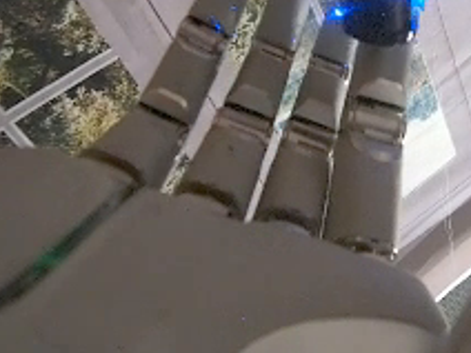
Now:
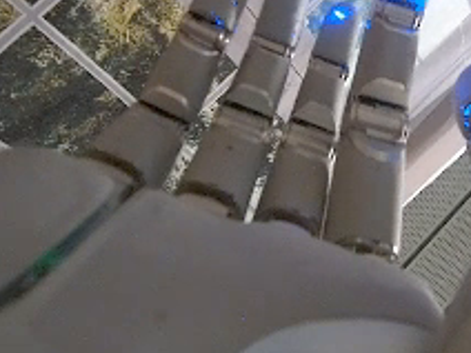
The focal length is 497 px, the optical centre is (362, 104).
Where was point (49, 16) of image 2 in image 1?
[22, 123]
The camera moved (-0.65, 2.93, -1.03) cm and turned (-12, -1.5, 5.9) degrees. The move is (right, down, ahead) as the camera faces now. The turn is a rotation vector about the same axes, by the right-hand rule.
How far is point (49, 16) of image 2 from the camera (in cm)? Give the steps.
In image 1: (22, 123)
Lens distortion: small, but non-square pixels can throw off triangulation
Estimated depth ≈ 50.0 cm
